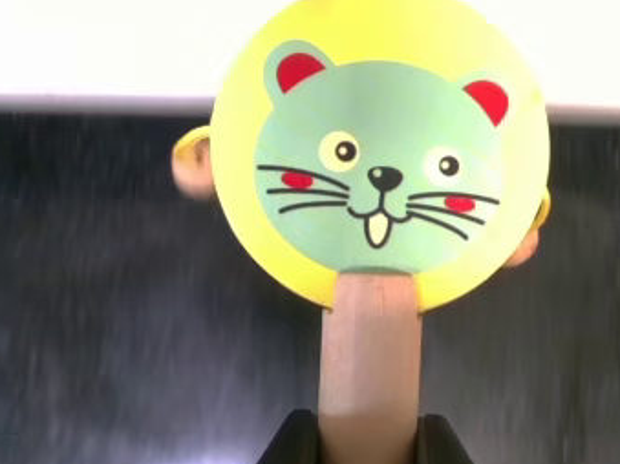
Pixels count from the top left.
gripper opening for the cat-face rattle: 5.0 cm
